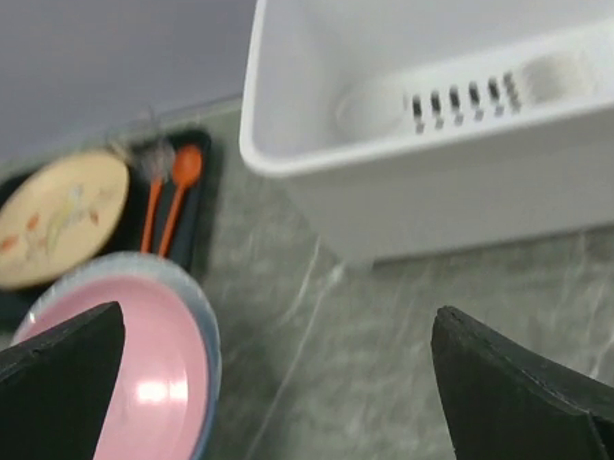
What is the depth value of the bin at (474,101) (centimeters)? 52.6 centimeters
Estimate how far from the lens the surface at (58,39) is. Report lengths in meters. 0.648 meters
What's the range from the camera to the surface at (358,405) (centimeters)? 40.8 centimeters
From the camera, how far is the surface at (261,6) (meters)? 0.472 meters
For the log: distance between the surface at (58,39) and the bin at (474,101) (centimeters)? 49.0 centimeters
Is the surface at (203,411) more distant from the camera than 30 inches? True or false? false
